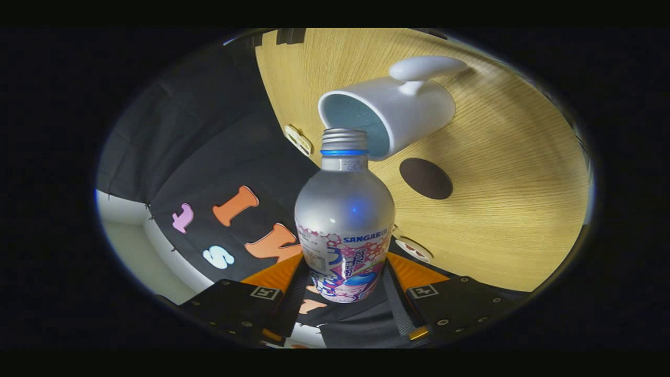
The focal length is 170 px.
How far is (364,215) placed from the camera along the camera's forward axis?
8.7cm

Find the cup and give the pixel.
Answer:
(389,112)

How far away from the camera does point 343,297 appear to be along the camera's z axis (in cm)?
11.4

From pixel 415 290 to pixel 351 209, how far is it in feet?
0.201

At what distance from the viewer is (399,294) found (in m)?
0.075

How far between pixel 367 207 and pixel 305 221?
3.5 cm

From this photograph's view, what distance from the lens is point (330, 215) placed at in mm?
87

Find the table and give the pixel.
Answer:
(512, 199)

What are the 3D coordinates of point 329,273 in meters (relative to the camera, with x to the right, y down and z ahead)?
(-0.005, 0.060, 0.104)

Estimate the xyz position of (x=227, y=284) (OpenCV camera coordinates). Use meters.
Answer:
(-0.063, 0.058, 0.069)

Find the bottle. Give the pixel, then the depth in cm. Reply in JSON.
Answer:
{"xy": [344, 220], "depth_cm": 8.7}

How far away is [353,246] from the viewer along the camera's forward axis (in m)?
0.091

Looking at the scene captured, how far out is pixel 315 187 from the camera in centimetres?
9.4

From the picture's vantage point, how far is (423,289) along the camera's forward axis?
0.068 meters

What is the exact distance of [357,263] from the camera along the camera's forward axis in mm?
98
